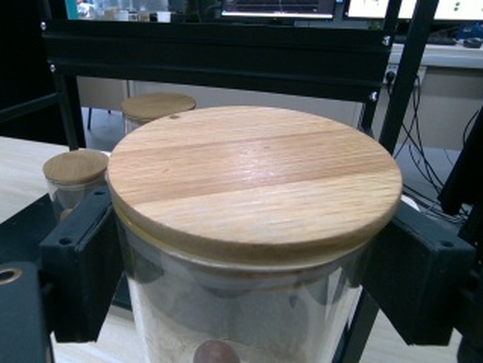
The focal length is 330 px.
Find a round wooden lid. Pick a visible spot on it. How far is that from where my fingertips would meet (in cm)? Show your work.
Where the fingertips would meet: at (232, 201), depth ≈ 11.2 cm
Round wooden lid: at (252, 186), depth ≈ 6.5 cm
Ahead = object depth - fingertip depth = 6.5 - 11.2 = -4.7 cm
Right of the fingertips ≈ 0.0 cm
Down from the fingertips ≈ -0.6 cm
Total distance = √(ahead² + right² + down²) = √((-4.7)² + 0.0² + (-0.6)²) = 4.7 cm
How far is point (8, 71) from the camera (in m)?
1.454
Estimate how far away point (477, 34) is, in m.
1.506
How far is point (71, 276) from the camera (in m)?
0.068
